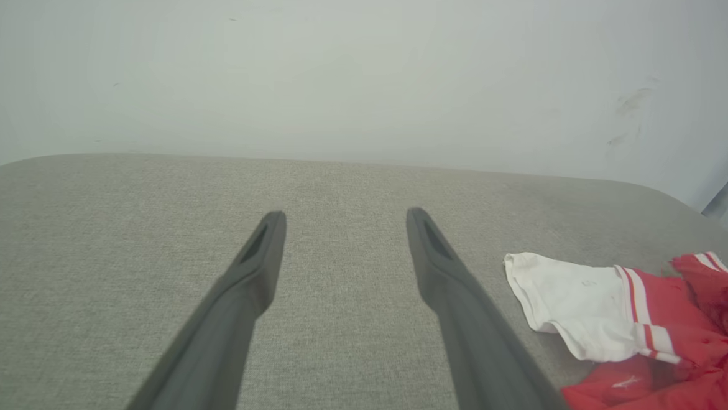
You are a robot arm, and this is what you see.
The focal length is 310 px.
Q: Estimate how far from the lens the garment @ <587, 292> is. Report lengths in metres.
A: 0.276 m from the camera.
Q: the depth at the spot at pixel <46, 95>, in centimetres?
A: I'd say 49.7 cm.
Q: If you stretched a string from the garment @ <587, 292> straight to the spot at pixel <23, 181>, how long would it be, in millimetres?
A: Just about 612 mm.
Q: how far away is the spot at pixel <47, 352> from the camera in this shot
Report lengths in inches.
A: It's roughly 7.2 in from the lens.
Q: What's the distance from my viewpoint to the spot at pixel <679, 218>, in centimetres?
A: The depth is 45.8 cm.
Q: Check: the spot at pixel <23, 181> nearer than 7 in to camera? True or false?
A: False
